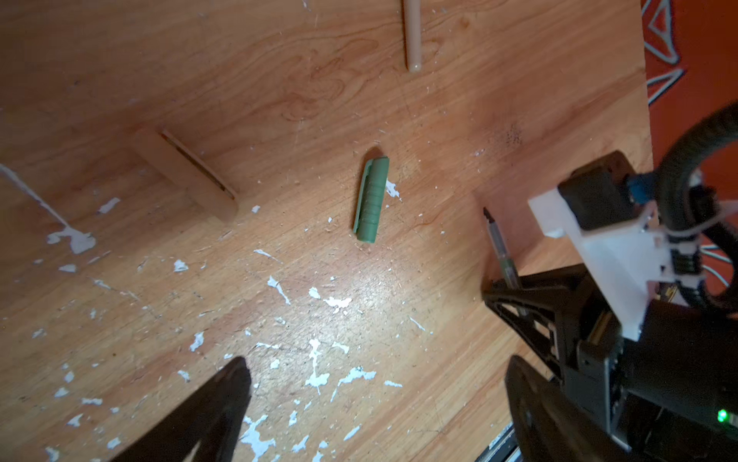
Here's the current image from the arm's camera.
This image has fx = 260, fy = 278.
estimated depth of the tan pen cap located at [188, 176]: 0.142 m
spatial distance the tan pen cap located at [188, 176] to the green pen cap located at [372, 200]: 0.109 m
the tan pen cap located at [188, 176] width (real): 0.018 m
